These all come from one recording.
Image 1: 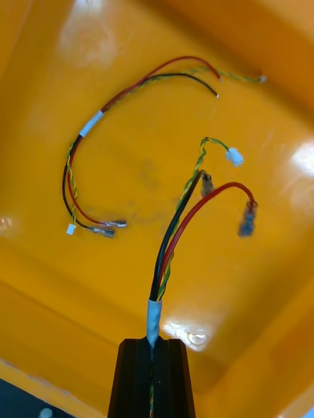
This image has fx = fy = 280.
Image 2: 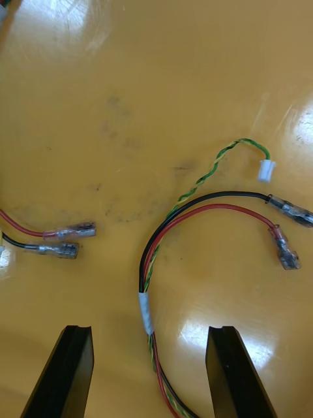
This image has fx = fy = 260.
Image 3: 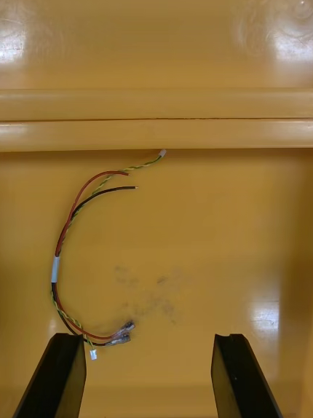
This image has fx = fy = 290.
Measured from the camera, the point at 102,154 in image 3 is 213 millimeters away.
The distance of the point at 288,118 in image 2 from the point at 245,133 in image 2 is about 18 millimeters.
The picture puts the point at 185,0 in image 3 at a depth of 187 millimeters.
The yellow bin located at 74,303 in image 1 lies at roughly 258 millimeters from the camera.
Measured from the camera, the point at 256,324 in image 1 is 258 millimeters away.
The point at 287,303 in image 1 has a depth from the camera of 250 millimeters.
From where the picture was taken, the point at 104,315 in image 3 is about 252 millimeters away.
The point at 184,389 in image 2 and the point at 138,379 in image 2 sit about 26 millimeters from each other.
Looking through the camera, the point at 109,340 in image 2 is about 132 millimeters away.
